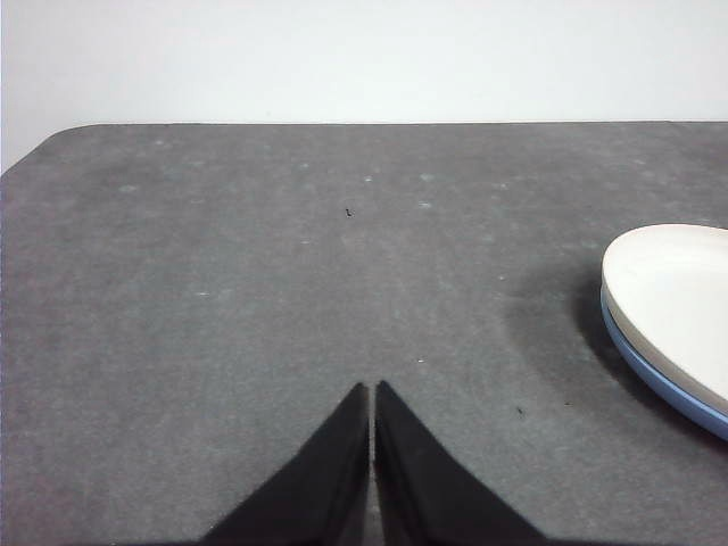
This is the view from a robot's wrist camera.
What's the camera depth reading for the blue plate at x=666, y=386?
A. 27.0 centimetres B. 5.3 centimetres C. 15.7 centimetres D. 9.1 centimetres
A
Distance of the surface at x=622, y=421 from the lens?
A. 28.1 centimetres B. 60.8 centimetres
A
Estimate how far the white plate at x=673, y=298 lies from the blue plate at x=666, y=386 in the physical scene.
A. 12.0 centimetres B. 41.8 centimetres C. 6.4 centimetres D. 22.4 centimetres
A
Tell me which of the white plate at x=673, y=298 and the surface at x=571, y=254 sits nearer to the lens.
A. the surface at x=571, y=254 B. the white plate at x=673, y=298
B
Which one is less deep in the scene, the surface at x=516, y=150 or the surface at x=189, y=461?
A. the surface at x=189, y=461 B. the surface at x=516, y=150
A
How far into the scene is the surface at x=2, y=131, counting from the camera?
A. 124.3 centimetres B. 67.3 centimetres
B
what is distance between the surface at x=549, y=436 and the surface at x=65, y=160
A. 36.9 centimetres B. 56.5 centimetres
B
